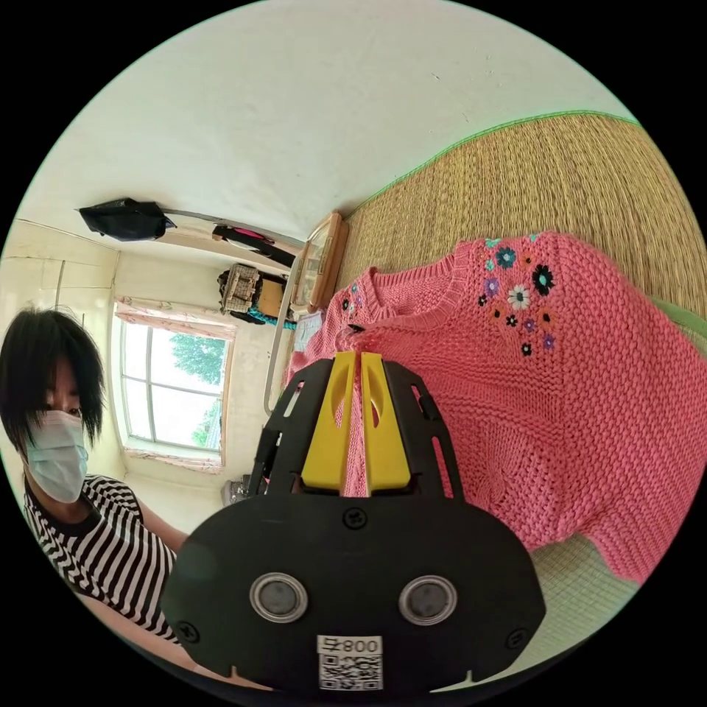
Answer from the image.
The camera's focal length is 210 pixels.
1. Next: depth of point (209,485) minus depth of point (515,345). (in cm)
259 cm
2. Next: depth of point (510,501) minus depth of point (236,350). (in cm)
-236 cm
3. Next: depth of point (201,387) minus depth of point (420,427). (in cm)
246 cm
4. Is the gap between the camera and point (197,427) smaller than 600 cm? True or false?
true
